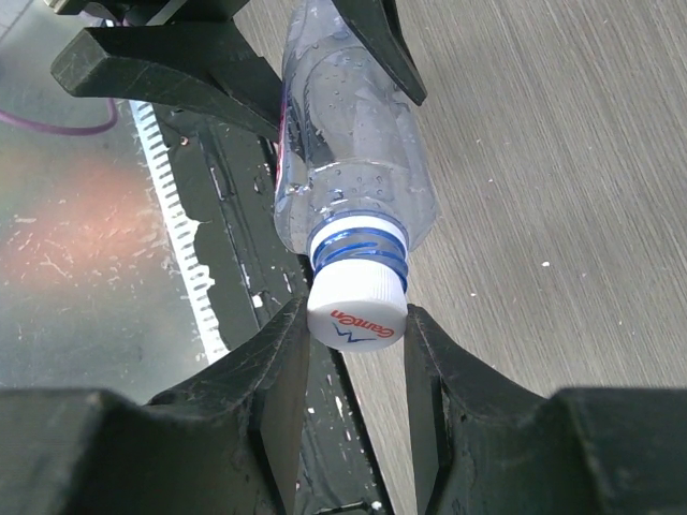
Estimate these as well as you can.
camera to the surface at 99,343 distance pls
Report lengths in inches. Roughly is fine. Spell it out. twenty inches
Give me the direct distance from the surface at 238,116 to the surface at 171,91. Report lengths in inches. Roughly is fine. Spell it out. one inch
Along the viewing direction, how far away is the surface at 238,116, in inches? Roughly is fine. Spell it out. seven inches
Please tell me the depth of the surface at 171,91 as seen from the camera. Report lengths in inches. Roughly is fine. Spell it out. seven inches
Is the surface at 135,338 at less than 10 inches from the camera? no
Based on this photo, what's the distance between the surface at 579,309 and the surface at 135,338, in inches? Roughly is fine. Spell it out. seventeen inches
